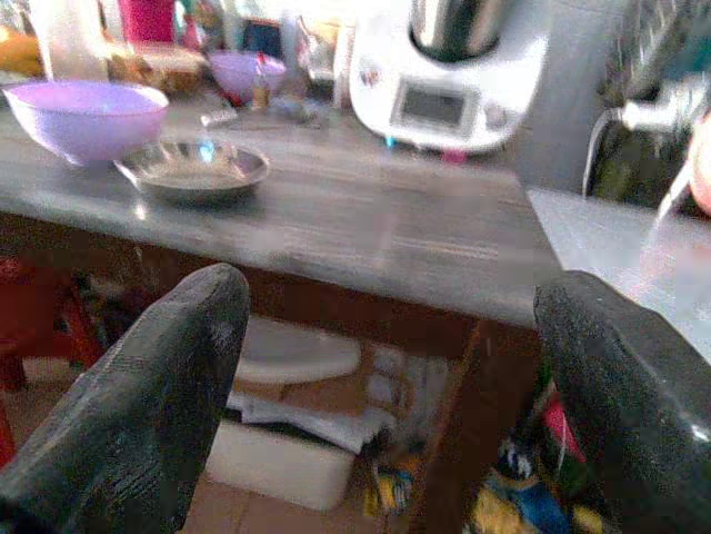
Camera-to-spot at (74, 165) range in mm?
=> around 454 millimetres
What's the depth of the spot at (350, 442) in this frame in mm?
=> around 793 millimetres
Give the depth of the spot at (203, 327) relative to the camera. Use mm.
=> around 76 millimetres
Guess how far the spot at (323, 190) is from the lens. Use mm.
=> around 485 millimetres
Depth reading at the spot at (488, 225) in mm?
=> around 466 millimetres
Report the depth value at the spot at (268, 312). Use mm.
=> around 397 millimetres
